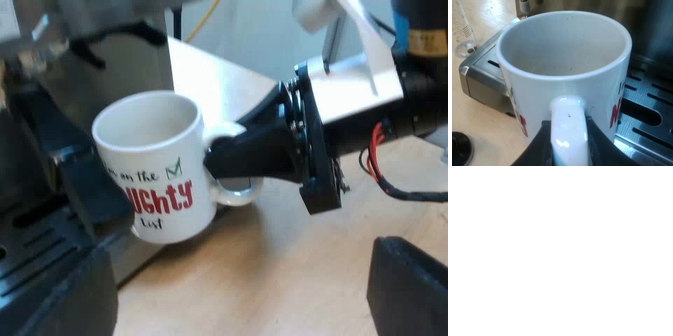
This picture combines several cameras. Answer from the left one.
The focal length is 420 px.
* **viewer distance to the wooden table located at (280, 280):** 16.1 inches
* **the espresso machine located at (115, 63)–the spot at pixel (330, 312) distance:** 12.4 inches
* **estimated depth of the espresso machine located at (115, 63):** 16.7 inches
